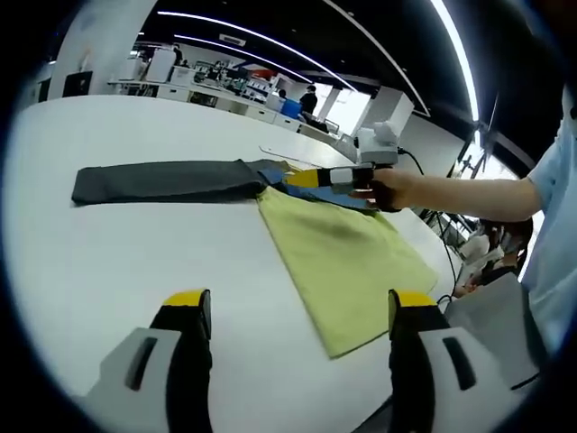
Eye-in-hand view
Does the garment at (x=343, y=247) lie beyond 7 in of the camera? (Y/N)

Y

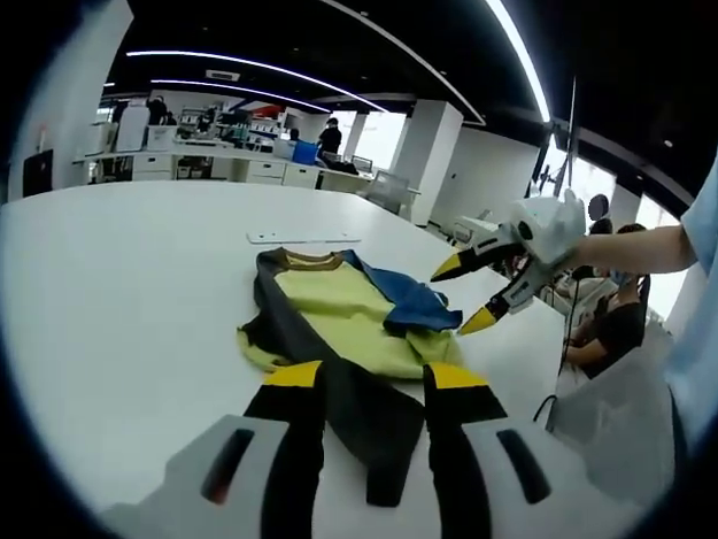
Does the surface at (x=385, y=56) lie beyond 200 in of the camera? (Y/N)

N

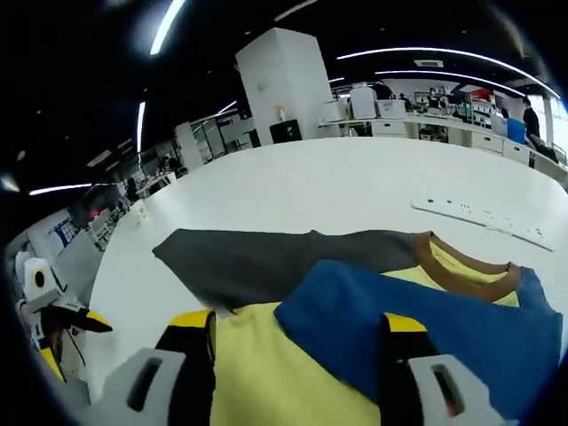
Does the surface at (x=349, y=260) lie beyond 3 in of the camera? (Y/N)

Y

